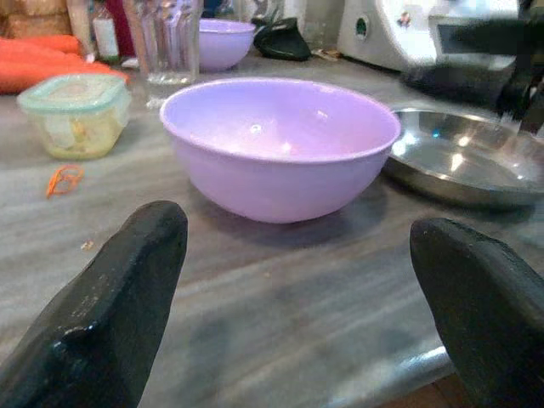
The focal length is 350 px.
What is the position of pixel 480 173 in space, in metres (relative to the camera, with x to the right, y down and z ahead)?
(0.168, -0.025, 0.280)

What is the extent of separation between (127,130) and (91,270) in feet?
0.969

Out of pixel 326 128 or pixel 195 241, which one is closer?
pixel 195 241

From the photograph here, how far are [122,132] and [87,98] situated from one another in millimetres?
60

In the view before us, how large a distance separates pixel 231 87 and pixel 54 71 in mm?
264

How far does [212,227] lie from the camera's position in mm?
211

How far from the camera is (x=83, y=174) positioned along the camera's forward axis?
10.05 inches

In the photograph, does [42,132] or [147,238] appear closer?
[147,238]

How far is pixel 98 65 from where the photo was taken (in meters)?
0.428

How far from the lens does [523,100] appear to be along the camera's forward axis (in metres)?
0.201

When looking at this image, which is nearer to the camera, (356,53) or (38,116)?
(38,116)

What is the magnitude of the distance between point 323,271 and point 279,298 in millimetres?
31

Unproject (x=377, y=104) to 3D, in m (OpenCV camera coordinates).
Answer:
(0.069, -0.067, 0.232)

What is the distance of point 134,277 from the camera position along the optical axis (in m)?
0.066

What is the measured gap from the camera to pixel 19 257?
0.180 meters

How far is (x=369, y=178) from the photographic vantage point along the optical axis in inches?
7.39

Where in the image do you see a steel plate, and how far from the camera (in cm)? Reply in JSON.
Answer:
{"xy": [462, 156], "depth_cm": 29.9}

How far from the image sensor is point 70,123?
0.250m
